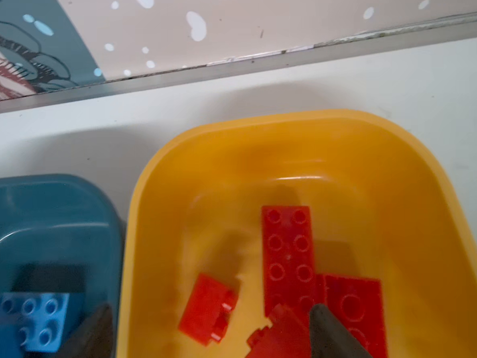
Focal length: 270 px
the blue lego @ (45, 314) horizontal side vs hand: left
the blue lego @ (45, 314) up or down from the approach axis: down
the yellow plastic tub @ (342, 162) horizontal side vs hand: right
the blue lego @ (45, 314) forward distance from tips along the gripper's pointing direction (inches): 2.2
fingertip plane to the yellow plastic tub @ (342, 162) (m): 0.101
